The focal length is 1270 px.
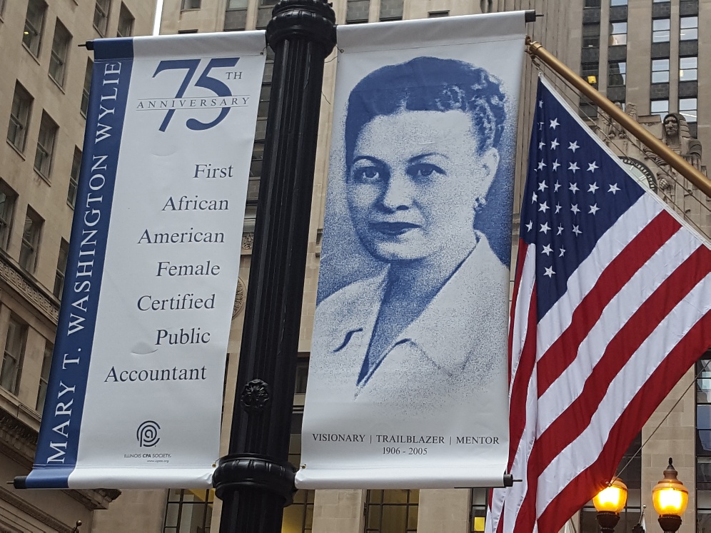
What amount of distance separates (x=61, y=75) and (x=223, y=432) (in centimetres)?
1533

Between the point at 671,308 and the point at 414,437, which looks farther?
the point at 671,308

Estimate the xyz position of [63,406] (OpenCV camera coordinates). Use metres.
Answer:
(-2.20, 1.06, 9.61)

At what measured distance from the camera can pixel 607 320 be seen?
1170 cm

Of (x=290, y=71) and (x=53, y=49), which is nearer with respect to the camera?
(x=290, y=71)

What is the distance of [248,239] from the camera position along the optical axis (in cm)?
5475

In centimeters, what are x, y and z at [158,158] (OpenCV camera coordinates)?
(-160, -88, 1037)

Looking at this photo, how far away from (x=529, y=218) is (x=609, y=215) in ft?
2.48

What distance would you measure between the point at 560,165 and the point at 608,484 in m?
2.99

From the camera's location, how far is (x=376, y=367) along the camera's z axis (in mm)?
9266

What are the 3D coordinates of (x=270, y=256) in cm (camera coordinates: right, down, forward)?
(-60, -7, 909)

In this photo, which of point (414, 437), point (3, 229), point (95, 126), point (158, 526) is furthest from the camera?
point (158, 526)

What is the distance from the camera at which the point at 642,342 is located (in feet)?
38.3

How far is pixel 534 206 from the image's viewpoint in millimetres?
11828

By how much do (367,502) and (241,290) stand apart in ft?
34.4

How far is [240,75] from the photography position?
10.6m

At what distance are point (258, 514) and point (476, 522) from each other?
42448mm

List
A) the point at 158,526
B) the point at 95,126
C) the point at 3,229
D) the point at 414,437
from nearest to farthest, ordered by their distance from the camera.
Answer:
the point at 414,437 → the point at 95,126 → the point at 3,229 → the point at 158,526

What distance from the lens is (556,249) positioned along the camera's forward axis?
11.8 metres

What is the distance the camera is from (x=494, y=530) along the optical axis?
38.4ft

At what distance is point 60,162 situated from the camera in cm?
4512

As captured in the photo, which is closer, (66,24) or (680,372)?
(680,372)

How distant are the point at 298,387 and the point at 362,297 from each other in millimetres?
43044
